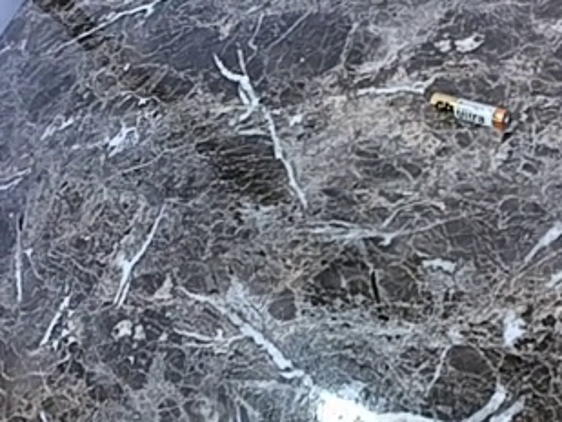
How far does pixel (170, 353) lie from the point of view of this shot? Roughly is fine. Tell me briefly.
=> Somewhere near 331 mm.
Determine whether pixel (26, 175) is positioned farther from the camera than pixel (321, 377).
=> Yes
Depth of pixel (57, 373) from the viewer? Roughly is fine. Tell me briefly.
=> Looks like 374 mm.
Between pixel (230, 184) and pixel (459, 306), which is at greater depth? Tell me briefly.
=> Pixel (230, 184) is the more distant one.
